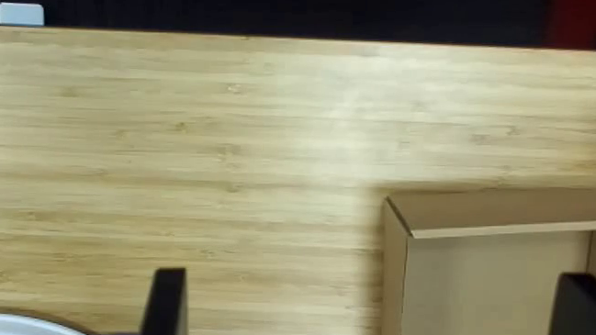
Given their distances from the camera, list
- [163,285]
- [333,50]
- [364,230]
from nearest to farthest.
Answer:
1. [163,285]
2. [333,50]
3. [364,230]

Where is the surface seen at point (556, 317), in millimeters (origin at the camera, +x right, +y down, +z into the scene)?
(61, 36, 162)

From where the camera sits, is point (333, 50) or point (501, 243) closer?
point (333, 50)

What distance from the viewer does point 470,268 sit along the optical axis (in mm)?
490

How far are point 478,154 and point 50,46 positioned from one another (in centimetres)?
29.3

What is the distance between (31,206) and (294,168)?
18.5 centimetres

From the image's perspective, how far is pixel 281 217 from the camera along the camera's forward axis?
473 millimetres

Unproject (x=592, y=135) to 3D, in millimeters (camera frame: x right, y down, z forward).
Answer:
(196, -21, 469)

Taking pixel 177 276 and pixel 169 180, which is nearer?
pixel 177 276

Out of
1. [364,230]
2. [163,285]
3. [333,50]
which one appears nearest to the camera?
[163,285]

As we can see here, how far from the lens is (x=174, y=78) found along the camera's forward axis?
0.443 meters

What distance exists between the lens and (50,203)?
0.459 m

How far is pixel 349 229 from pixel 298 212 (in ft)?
0.125

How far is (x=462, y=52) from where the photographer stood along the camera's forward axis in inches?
17.74

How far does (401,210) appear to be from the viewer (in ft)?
1.423

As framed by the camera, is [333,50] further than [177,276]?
Yes

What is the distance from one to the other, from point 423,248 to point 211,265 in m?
0.152

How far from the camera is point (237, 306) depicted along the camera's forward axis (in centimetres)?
48.7

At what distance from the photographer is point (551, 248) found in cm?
48.8

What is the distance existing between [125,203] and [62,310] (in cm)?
9.7

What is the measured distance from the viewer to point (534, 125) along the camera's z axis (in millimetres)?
465

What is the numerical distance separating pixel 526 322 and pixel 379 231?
13.1 centimetres

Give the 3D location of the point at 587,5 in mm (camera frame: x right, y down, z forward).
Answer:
(492, -274, 1217)
